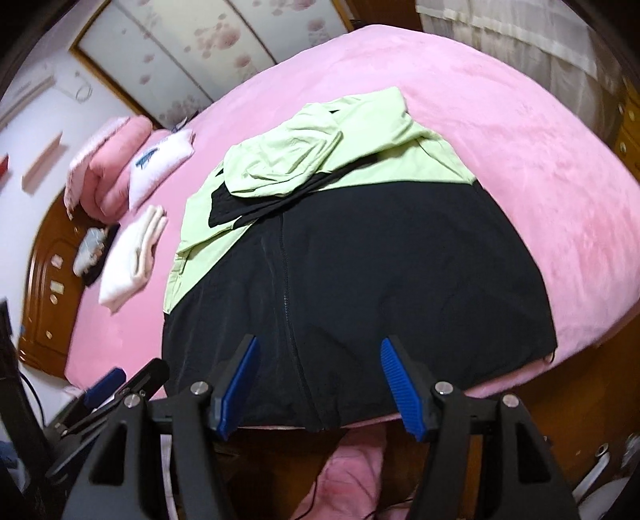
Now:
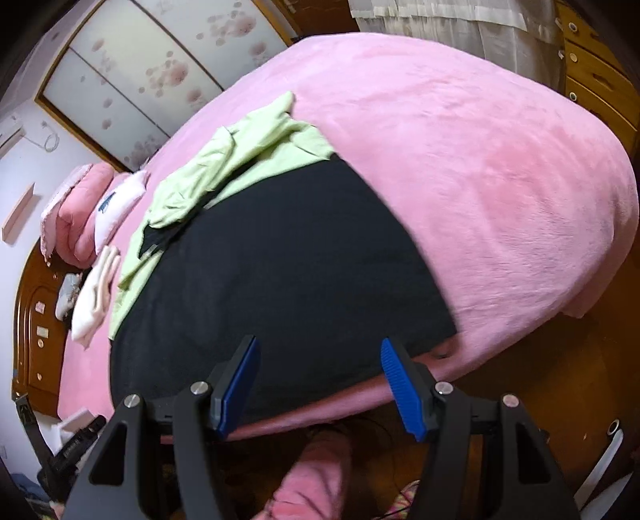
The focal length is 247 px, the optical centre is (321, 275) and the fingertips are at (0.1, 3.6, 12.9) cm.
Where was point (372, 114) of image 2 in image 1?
[497, 147]
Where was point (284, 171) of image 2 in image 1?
[426, 180]
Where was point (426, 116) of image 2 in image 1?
[543, 169]
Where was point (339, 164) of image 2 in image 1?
[483, 193]
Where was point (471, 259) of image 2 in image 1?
[568, 299]
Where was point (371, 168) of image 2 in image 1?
[507, 206]
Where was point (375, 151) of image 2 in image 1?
[508, 190]
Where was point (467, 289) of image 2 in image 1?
[564, 319]
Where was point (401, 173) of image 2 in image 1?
[531, 218]
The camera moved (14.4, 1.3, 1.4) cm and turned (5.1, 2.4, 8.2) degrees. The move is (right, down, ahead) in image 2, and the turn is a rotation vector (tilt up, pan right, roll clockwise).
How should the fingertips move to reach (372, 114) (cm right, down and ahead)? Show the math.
Same point in image 1: (497, 147)
Lens distortion: too large to triangulate
Depth: about 24.9 cm
Right of the camera: about 6.2 cm
Down from the camera: about -19.6 cm
From the fingertips = (right, down, depth) - fingertips = (6.2, -19.6, 24.9) - (0.1, 3.6, 12.9) = (6.1, -23.2, 12.0) cm
Would the fingertips close on that exact spot? no
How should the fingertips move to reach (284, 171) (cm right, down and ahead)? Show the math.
Same point in image 1: (426, 180)
Lens distortion: too large to triangulate
Depth: about 27.1 cm
Right of the camera: about -4.3 cm
Down from the camera: about -12.3 cm
From the fingertips = (right, down, depth) - fingertips = (-4.3, -12.3, 27.1) - (0.1, 3.6, 12.9) = (-4.4, -15.9, 14.2) cm
Would the fingertips close on that exact spot? no
